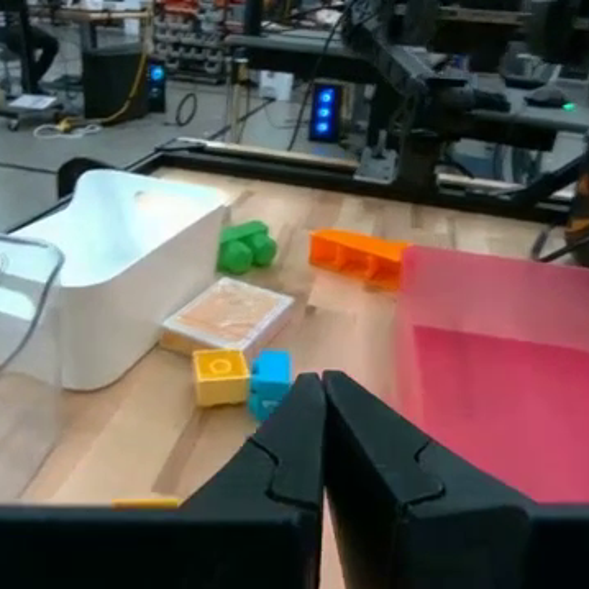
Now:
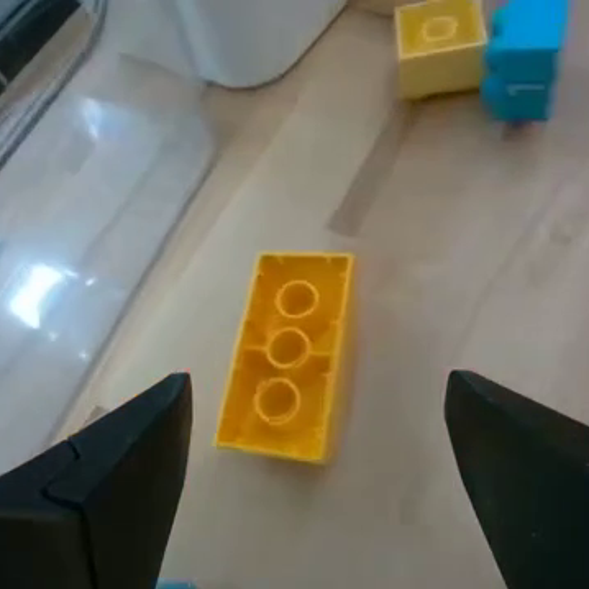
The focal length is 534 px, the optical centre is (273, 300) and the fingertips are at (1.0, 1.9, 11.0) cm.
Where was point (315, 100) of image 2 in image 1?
[136, 403]
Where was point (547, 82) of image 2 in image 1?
[283, 400]
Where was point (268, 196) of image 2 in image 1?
[102, 470]
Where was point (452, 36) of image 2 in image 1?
[228, 371]
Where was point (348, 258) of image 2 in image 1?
[177, 500]
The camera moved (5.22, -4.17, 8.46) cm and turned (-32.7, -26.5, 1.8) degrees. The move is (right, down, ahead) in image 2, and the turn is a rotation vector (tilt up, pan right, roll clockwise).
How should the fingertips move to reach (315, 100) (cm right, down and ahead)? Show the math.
In image 1: (136, 403)
Lens distortion: small
With the camera's turn undone = (136, 403) rotated by (32.7, 26.5, -1.8) degrees = (393, 81)
Disparity in x = 393 - 315 = 78 px
Pixels from centre = 393 - 273 = 120 px
Depth = (focal length × move right - pixels from centre × move ahead) / disparity = (534 × 5.22 - 120 × 8.46) / 78 = (2787.48 - 1015.2) / 78 = 1772.28 / 78 = 22.7 cm
Right of the camera = (x - centre x) × depth / focal length = (315 - 273) × 22.7 / 534 = 1.8 cm
Down from the camera = (y - centre y) × depth / focal length = (100 - 300) × 22.7 / 534 = -8.5 cm
From the fingertips = (right, down, depth) - fingertips = (1.8, -8.5, 22.7) - (1.0, 1.9, 11.0) = (0.8, -10.4, 11.7) cm
Would closing now pinch that exact spot? no
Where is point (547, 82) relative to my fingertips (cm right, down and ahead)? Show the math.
In image 1: (283, 400)
Lens distortion: small, but the point shifts too little to triangulate reliably
Depth ≈ 18.0 cm
Right of the camera = (x - centre x) × depth / focal length = (547 - 273) × 18.0 / 534 = 9.2 cm
Down from the camera = (y - centre y) × depth / focal length = (82 - 300) × 18.0 / 534 = -7.3 cm
From the fingertips = (right, down, depth) - fingertips = (9.2, -7.3, 18.0) - (1.0, 1.9, 11.0) = (8.2, -9.2, 7.0) cm
Would closing now pinch that exact spot? no
